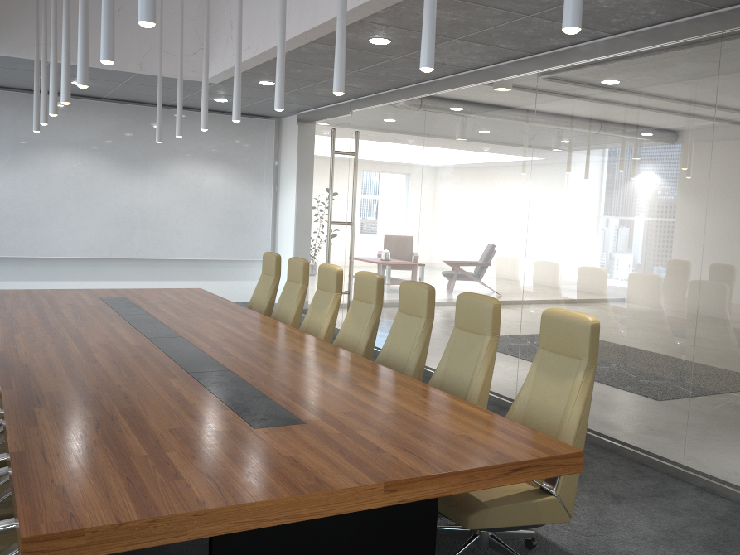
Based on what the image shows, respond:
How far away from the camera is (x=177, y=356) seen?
495cm

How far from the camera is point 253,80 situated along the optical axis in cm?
932

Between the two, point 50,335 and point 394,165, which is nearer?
point 50,335

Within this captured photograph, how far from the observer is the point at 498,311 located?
4.83 meters

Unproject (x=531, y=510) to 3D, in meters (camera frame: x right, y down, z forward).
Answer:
(0.86, 1.24, 3.89)

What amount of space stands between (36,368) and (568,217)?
4.55 metres

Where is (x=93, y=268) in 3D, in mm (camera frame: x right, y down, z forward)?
(-4484, -140, 11976)

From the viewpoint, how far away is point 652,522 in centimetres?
477

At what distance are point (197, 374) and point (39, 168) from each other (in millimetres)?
8211

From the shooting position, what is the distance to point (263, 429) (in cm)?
343

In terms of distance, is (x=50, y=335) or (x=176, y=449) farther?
(x=50, y=335)

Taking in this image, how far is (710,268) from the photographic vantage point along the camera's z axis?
211 inches

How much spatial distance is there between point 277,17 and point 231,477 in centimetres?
545

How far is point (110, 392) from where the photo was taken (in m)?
3.96

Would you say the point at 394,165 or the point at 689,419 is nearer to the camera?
the point at 689,419

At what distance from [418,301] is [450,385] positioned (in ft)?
2.68

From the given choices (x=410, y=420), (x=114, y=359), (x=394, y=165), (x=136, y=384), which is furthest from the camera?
(x=394, y=165)

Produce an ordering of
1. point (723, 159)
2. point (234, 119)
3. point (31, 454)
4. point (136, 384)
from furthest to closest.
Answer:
point (234, 119) > point (723, 159) > point (136, 384) > point (31, 454)

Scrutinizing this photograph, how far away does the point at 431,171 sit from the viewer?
870cm

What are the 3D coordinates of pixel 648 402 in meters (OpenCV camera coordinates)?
(2.24, 1.01, 5.87)

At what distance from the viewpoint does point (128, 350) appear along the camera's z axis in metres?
5.07

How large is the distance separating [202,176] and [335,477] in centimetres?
1027

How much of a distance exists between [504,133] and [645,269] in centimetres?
229
